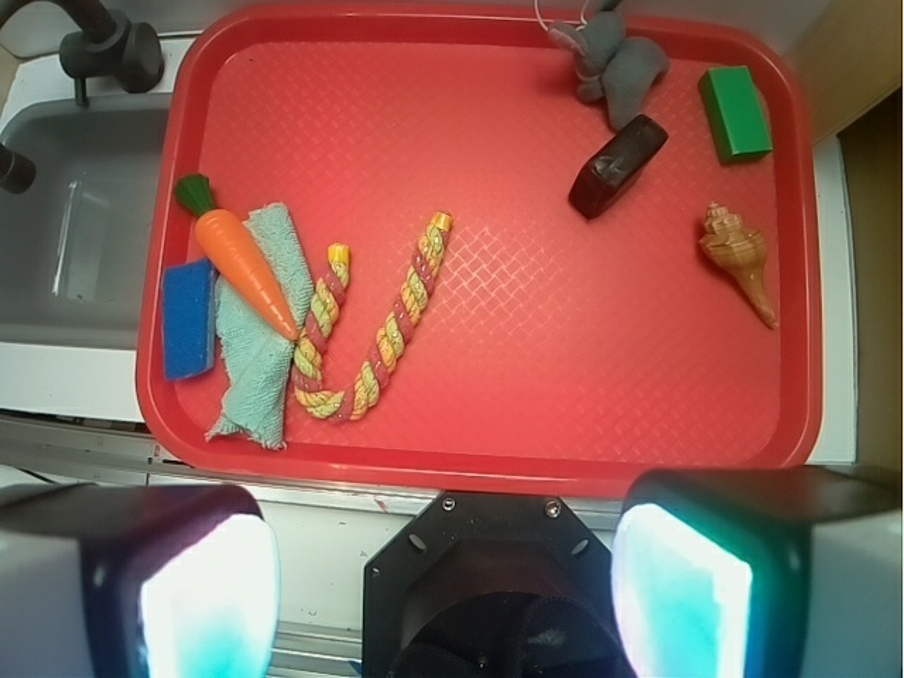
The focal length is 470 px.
please estimate depth for the toy carrot
=> about 26.6 cm
please estimate depth for the red tray
=> about 27.2 cm
please estimate depth for the grey plush bunny
=> about 26.1 cm
please estimate depth for the blue sponge
=> about 27.1 cm
please estimate depth for the light blue cloth
=> about 26.9 cm
please estimate depth for the green block
=> about 26.9 cm
